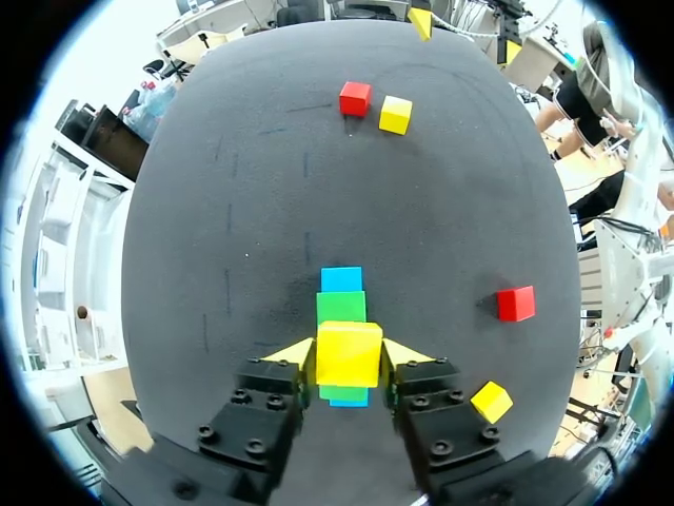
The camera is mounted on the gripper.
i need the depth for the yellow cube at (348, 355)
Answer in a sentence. It's 9.8cm away.
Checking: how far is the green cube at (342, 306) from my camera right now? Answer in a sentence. The green cube at (342, 306) sits about 13.4cm away.
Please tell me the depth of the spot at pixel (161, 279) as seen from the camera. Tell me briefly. About 19.7cm from the camera.
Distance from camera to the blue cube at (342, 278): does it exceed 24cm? no
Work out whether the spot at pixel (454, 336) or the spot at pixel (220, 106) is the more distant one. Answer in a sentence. The spot at pixel (220, 106) is more distant.
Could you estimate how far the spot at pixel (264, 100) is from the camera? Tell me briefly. Looks like 23.6cm.
